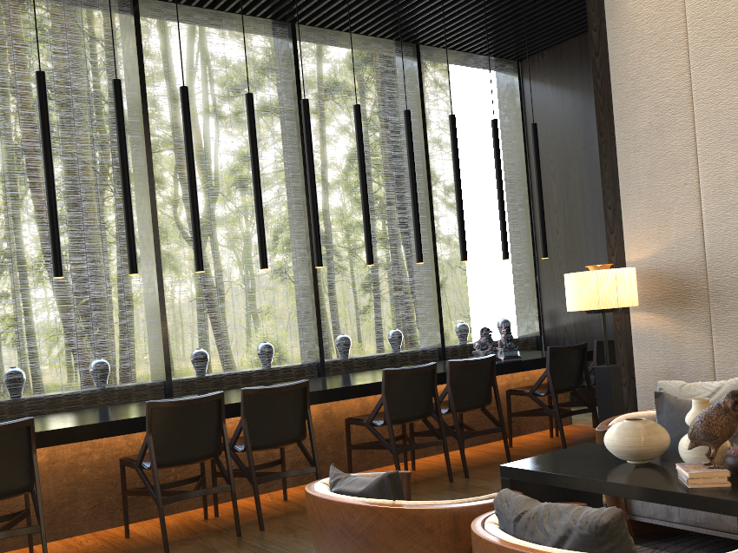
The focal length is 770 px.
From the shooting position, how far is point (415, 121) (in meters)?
8.11

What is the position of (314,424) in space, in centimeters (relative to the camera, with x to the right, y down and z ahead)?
(-40, 109, 558)

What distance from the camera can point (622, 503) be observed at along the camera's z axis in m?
3.64

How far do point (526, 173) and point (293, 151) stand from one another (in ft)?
9.86

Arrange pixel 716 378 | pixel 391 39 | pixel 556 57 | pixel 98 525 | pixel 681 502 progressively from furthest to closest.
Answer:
1. pixel 556 57
2. pixel 391 39
3. pixel 98 525
4. pixel 716 378
5. pixel 681 502

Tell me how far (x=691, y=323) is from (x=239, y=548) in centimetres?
270

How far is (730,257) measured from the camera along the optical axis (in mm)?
3973

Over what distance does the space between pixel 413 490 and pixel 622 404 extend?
1.53 m

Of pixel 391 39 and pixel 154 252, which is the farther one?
pixel 391 39

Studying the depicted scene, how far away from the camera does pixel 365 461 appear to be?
5.82 metres

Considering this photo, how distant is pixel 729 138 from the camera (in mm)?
3969

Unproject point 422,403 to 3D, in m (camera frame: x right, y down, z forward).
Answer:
(0.37, 0.87, 5.25)

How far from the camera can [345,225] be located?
23.3 meters

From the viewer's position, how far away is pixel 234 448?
4.55 metres

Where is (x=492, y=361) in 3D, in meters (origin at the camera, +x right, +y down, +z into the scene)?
(0.91, 0.63, 5.65)

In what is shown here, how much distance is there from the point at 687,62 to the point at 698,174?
587 millimetres

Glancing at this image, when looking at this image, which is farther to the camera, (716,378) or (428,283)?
(428,283)

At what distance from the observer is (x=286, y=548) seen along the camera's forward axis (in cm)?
395

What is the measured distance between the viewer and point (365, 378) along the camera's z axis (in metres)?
5.89

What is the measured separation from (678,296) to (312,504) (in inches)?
101

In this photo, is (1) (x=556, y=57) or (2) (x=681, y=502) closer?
(2) (x=681, y=502)

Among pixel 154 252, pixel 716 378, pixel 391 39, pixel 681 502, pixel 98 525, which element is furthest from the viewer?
pixel 391 39

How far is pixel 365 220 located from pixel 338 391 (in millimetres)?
1460
